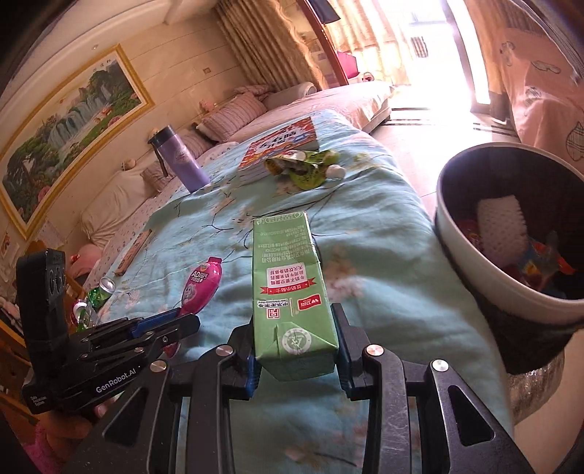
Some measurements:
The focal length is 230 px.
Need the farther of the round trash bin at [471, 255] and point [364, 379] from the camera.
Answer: The round trash bin at [471, 255]
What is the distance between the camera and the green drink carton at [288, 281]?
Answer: About 10.1 cm
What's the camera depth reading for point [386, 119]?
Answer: About 164.7 cm
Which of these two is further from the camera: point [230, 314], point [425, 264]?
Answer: Point [230, 314]
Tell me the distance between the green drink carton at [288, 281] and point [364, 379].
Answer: About 5.4 cm
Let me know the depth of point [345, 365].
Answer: About 7.5 cm
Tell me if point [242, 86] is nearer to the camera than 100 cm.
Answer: No
